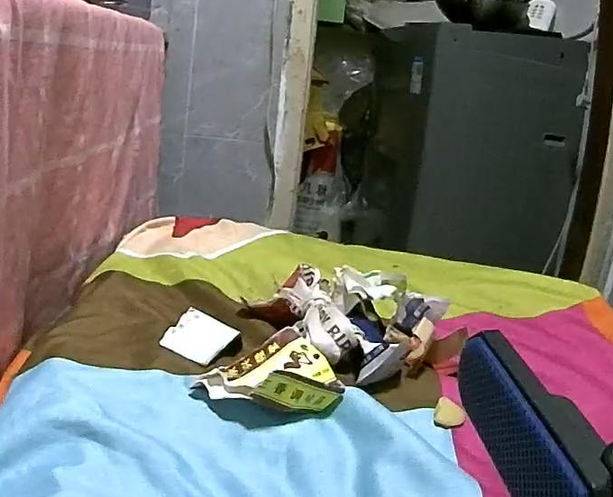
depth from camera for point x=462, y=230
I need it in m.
1.427 metres

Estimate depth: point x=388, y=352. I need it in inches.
13.7 inches

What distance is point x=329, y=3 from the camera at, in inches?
76.2 inches

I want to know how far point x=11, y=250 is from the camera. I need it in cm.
34.7 centimetres

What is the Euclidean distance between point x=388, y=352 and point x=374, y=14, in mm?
1909 millimetres

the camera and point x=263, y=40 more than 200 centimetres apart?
no

